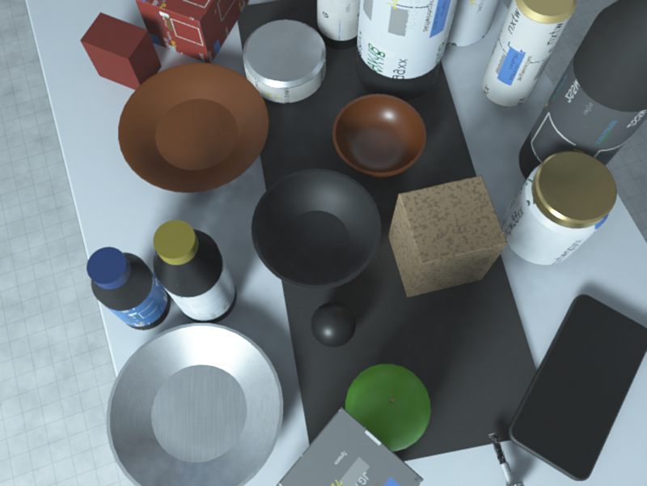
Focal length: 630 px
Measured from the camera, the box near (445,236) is 50.3 cm away.
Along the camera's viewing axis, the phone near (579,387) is 54.2 cm out.
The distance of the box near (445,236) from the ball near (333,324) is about 11.9 cm.
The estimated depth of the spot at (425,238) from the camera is 50.2 cm.
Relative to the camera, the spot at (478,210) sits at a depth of 51.1 cm.
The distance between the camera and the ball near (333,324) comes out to 53.1 cm.
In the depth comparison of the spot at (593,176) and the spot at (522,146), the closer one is the spot at (593,176).
